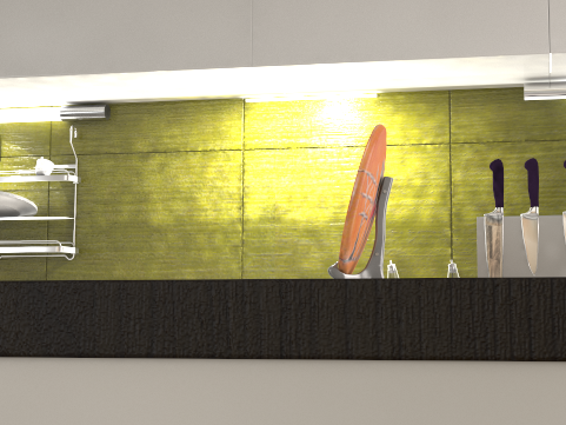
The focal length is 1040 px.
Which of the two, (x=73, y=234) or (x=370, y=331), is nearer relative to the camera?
(x=370, y=331)

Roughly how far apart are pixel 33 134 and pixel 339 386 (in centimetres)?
222

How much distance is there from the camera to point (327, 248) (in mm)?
2557

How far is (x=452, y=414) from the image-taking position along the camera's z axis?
2.21 ft

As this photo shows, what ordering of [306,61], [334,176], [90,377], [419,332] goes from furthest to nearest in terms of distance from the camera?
[334,176]
[306,61]
[90,377]
[419,332]

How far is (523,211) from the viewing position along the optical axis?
8.03 feet

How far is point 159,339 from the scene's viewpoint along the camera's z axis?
72cm

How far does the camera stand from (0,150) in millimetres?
2797

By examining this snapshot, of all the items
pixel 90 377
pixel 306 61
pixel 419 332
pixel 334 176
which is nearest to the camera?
pixel 419 332

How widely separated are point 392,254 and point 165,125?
2.21 feet

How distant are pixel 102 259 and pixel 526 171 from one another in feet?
3.57

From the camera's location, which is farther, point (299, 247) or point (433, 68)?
point (299, 247)

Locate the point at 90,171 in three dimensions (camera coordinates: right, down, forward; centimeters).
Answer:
(-50, -11, 273)

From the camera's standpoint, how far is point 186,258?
2.64 metres

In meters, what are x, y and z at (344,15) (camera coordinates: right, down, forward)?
(0.13, -0.43, 2.25)

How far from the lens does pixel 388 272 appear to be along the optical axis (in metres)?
2.39

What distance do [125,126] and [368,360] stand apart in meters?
2.10

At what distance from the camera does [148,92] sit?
2585 mm

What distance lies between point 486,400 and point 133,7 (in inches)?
73.3

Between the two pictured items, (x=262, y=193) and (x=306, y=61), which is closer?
(x=306, y=61)

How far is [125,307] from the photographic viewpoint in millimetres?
728

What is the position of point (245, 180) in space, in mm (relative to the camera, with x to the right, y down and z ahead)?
(-93, -80, 2624)

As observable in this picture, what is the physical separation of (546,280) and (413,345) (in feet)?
0.31
